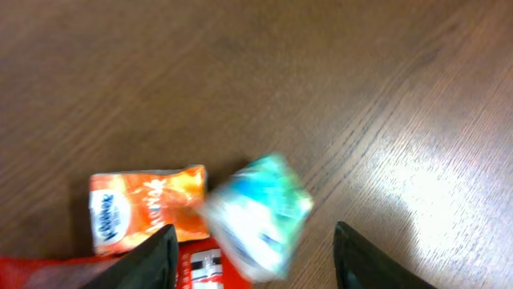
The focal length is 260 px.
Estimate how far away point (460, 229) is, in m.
0.240
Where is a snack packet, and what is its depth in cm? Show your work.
Position in the image: (143, 200)
Edge pixels: (91, 215), (199, 205)
Size in pixels = √((199 − 91)² + (215 − 205)²) = 108 px
Physical size ≈ 6.9 cm
Depth = focal length × physical size ÷ size in pixels = 260 × 6.9 ÷ 108 = 16.6 cm
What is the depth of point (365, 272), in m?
0.074
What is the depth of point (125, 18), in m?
0.220
